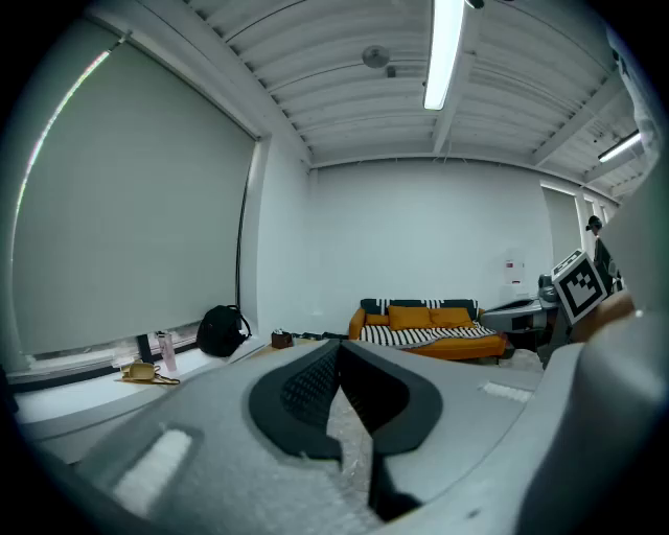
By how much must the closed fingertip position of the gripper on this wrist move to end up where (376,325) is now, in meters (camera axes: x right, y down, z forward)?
(0.487, 0.669, 1.678)

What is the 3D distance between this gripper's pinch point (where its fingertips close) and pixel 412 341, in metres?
1.590

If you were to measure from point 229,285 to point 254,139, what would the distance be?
1.673 metres

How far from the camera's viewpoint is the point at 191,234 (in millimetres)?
972

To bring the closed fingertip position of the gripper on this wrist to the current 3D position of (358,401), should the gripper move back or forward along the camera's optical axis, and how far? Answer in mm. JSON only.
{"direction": "back", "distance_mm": 30}

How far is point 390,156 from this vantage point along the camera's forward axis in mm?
1939

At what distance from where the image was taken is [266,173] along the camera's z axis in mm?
1440

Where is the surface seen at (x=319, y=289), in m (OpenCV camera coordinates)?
(-0.236, 0.370, 2.318)

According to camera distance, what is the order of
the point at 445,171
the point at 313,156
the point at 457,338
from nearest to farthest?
the point at 457,338 < the point at 445,171 < the point at 313,156

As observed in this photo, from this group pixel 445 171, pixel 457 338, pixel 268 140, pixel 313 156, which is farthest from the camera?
pixel 313 156

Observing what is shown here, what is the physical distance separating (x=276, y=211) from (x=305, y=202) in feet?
2.483

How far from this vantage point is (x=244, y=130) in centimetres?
127.1

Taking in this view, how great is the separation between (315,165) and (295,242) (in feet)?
4.388

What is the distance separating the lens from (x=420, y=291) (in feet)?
6.339

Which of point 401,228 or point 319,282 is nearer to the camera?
point 401,228

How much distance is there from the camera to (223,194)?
1.213 m

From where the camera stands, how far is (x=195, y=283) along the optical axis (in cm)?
102.1

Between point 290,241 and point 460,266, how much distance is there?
2246 millimetres

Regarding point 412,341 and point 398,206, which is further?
point 398,206

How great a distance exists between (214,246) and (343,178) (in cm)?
199.4

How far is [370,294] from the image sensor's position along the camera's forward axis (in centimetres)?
212.1

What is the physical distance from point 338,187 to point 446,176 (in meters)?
1.633

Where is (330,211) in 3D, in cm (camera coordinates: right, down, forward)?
(-6.7, -80.6, 230.8)

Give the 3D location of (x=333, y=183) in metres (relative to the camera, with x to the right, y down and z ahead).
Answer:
(-0.020, -1.280, 2.315)

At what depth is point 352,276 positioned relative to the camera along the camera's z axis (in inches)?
86.36

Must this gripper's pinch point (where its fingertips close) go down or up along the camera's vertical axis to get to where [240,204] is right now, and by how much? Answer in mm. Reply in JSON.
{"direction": "up", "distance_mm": 681}
